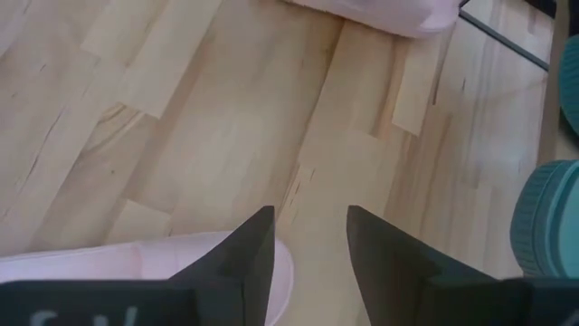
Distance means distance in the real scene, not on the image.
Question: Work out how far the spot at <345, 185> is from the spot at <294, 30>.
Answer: about 0.188 meters

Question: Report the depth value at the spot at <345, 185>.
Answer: about 0.318 meters

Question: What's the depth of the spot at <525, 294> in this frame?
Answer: about 0.037 meters

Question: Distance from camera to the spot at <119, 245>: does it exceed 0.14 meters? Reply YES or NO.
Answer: YES

